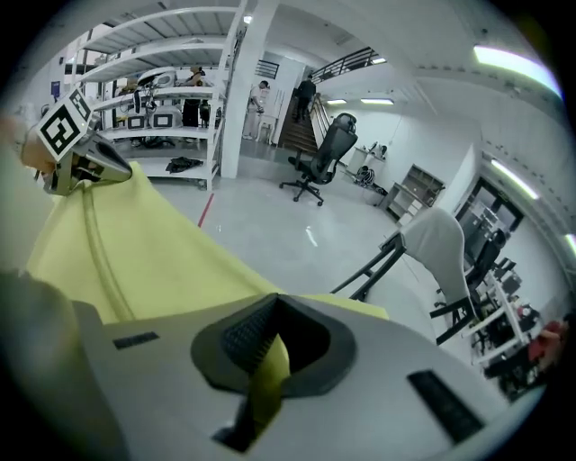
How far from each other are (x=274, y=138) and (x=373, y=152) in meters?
2.65

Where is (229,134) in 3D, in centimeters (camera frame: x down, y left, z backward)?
(-117.1, 61.4, -139.0)

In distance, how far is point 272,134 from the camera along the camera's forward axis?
3.11 metres

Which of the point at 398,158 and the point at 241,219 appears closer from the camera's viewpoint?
the point at 241,219

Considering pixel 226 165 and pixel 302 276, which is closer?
pixel 302 276

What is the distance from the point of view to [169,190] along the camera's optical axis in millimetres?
1226

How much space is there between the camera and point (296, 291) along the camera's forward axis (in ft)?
2.68

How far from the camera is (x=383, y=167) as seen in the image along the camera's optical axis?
279.4cm

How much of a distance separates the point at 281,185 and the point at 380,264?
160.8cm

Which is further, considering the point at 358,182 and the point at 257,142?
the point at 257,142

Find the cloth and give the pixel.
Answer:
[265,369]

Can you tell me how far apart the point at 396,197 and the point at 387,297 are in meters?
3.35

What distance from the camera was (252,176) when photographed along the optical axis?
6.441 feet

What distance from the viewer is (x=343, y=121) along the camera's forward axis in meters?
1.08

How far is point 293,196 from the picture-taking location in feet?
5.98

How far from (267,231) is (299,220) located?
42.2cm

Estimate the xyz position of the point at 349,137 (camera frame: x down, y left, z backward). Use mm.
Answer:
(-1019, -753, -1210)

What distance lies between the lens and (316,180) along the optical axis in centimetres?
154.7
